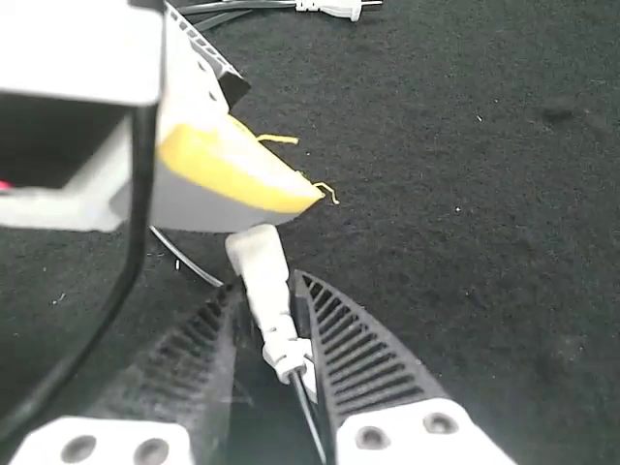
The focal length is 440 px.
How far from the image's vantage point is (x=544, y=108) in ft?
0.875

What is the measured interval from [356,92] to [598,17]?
21.1 centimetres

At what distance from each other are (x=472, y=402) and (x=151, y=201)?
0.160 metres

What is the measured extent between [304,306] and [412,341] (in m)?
0.093

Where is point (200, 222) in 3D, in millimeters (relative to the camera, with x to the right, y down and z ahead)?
(-25, -1, 104)

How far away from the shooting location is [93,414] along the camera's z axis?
7.8 cm

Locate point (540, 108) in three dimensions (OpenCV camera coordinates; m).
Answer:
(0.142, -0.071, 0.266)

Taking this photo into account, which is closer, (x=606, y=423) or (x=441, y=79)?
(x=606, y=423)

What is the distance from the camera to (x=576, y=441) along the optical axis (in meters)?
0.185

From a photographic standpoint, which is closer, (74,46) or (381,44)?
(74,46)

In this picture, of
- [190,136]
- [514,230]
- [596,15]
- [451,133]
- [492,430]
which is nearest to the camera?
[190,136]

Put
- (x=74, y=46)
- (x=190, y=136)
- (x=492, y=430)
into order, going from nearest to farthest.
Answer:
(x=74, y=46), (x=190, y=136), (x=492, y=430)

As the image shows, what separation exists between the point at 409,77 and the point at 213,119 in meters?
0.197

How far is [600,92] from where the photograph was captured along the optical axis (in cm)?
28.2

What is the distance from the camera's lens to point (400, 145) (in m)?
0.237

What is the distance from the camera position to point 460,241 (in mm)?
218

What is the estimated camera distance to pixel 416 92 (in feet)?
0.837

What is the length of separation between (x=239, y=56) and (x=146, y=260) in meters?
0.126

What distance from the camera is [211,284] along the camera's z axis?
190 mm

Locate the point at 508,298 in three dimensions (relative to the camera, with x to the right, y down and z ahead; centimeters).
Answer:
(9.6, 3.4, 20.8)

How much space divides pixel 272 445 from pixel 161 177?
4.90 inches

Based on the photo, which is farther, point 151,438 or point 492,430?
point 492,430

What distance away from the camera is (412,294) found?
0.202 meters
